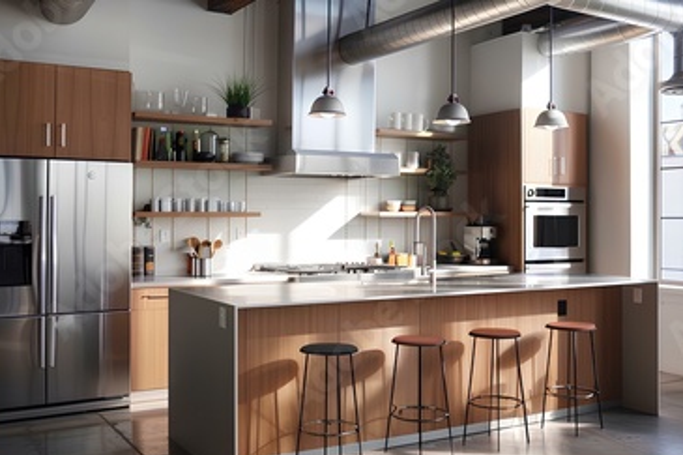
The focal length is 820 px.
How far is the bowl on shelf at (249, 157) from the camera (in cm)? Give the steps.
Endpoints: (231, 156), (264, 158)
Actual span ≈ 29.0 cm
Span in pixels = √((264 - 231)² + (158 - 156)²) = 33 px
Depth = focal length × actual span / span in pixels = 820 × 29.0 / 33 = 720.6 cm
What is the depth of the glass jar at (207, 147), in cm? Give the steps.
Endpoints: (209, 129), (208, 161)
Actual span ≈ 27.3 cm
Span in pixels = √((209 - 208)² + (161 - 129)²) = 32 px
Depth = focal length × actual span / span in pixels = 820 × 27.3 / 32 = 699.6 cm
